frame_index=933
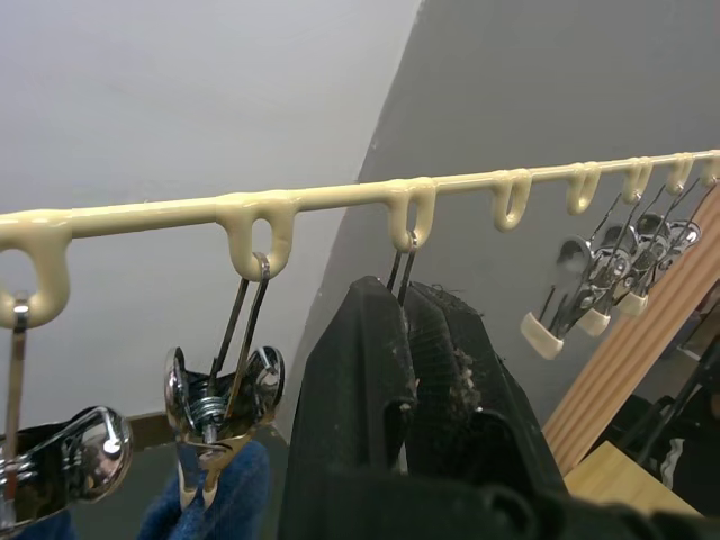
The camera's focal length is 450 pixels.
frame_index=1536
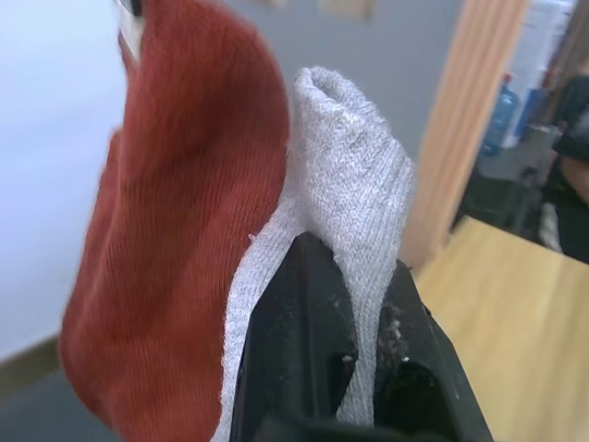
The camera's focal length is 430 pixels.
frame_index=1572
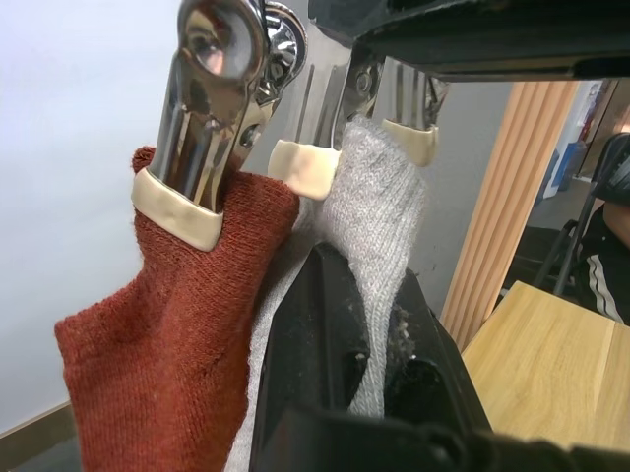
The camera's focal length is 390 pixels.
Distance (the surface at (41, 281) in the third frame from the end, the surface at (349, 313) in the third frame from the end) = 0.060 meters
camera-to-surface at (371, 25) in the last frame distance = 0.073 meters
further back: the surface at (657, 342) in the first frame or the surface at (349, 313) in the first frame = the surface at (657, 342) in the first frame
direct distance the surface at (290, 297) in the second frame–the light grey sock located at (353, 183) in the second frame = 0.022 meters
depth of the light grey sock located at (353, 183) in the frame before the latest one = 0.072 meters
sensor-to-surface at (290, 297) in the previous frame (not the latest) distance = 0.064 meters
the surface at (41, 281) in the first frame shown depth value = 0.084 meters
